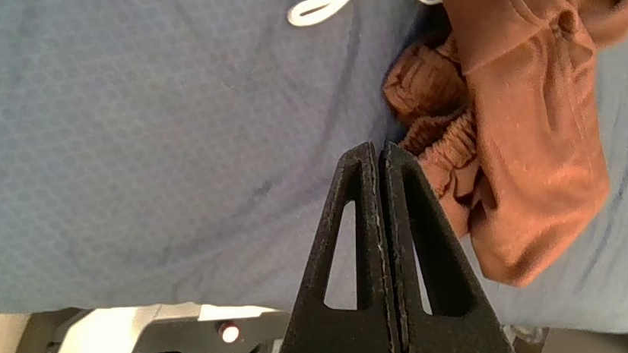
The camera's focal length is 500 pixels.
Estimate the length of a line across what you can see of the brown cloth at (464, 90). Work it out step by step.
True size ≈ 14.9 cm
Opposite edges: (388, 75), (596, 117)
Size in pixels = √((596 - 388)² + (117 - 75)²) = 212 px
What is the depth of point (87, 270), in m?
0.286
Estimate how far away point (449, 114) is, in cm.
34.9
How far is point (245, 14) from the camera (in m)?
0.284
